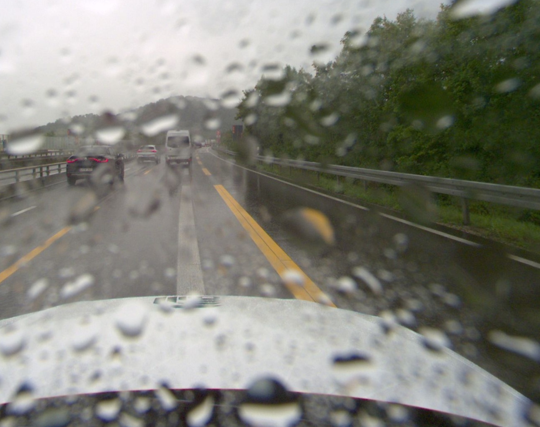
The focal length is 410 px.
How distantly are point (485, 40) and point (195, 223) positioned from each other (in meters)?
11.2

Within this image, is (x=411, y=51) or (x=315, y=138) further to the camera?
(x=315, y=138)

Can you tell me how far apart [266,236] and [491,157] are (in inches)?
359

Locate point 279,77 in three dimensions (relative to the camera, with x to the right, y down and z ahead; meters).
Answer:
(0.89, -14.33, 43.18)

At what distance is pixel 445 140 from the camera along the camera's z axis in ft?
51.6

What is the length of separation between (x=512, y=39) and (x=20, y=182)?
1477 cm

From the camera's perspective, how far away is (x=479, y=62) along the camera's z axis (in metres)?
13.0

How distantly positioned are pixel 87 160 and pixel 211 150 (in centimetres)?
5493

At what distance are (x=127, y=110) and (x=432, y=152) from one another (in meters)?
57.1

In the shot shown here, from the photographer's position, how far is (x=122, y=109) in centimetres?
6215

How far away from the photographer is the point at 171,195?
27.9m

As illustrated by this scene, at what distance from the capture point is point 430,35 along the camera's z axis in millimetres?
14414

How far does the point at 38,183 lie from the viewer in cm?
1336

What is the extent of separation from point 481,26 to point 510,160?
146 inches

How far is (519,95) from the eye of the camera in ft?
38.3

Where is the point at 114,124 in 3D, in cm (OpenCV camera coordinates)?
(-2565, -1409, 6234)

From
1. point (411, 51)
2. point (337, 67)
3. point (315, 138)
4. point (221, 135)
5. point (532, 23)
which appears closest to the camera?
point (532, 23)

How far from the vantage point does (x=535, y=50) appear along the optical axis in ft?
37.7

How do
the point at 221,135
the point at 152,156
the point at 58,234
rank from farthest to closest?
the point at 221,135
the point at 152,156
the point at 58,234

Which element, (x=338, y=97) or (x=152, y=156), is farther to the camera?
(x=152, y=156)

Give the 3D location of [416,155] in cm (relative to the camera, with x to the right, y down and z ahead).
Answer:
(521, -224, 1649)

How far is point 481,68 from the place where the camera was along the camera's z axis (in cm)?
1266

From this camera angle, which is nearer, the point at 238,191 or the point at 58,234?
the point at 58,234
